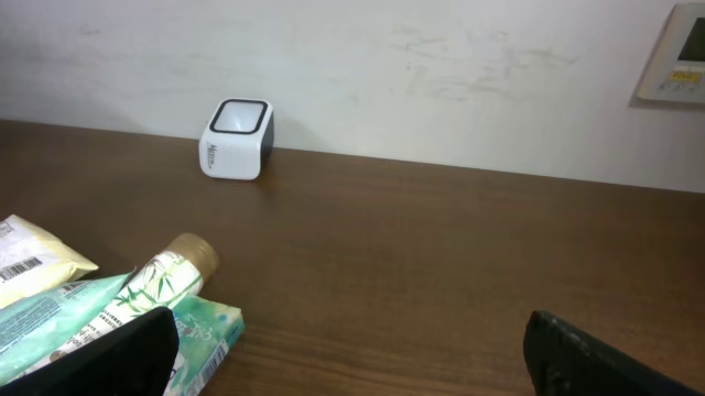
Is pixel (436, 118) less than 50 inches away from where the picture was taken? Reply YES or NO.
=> YES
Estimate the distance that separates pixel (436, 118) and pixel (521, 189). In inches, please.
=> 6.9 inches
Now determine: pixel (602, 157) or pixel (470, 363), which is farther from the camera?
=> pixel (602, 157)
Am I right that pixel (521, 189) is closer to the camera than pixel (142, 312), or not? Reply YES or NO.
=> NO
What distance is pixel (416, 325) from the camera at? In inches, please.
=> 12.4 inches
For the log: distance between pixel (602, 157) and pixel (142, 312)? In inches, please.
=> 26.4 inches
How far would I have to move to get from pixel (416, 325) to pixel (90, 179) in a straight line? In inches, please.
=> 19.5 inches
